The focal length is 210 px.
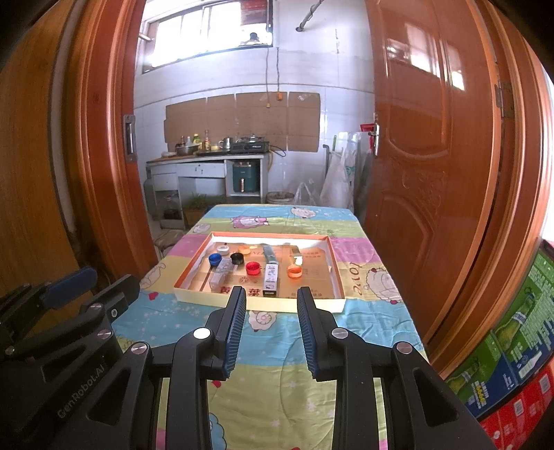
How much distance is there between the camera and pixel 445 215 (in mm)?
491

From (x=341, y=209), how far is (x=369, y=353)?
0.774m

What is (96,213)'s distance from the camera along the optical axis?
0.281 meters

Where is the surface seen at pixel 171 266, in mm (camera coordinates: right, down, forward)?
(-234, 67, 451)

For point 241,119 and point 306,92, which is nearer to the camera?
point 306,92

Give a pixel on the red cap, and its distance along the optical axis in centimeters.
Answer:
[253,267], 44.1 centimeters

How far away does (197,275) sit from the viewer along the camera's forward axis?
417mm

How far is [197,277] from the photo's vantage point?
0.413 metres

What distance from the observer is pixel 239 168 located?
188.2cm

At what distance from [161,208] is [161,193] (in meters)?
0.180

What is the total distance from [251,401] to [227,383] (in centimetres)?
4.2

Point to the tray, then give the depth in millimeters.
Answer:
(258,305), 337 millimeters

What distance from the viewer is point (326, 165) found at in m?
2.104

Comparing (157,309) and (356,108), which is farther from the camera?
(356,108)

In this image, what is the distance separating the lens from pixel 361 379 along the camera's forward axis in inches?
2.05

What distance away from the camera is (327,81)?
1753 millimetres

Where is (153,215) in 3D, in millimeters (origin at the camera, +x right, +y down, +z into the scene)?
(-1471, -259, 2318)

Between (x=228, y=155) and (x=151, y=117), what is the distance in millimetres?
1436

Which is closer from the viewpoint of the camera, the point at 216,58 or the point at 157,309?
the point at 157,309
